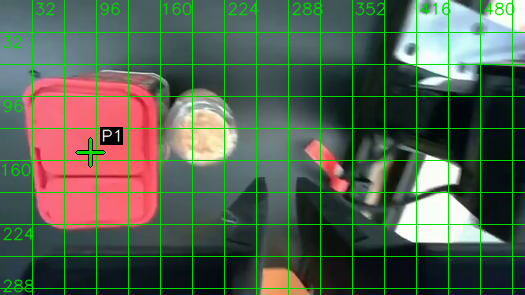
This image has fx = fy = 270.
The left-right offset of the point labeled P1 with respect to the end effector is 80 millimeters left.
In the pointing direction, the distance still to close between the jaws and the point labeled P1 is 5 millimeters.
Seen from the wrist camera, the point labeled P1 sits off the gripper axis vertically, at 15 millimeters up.
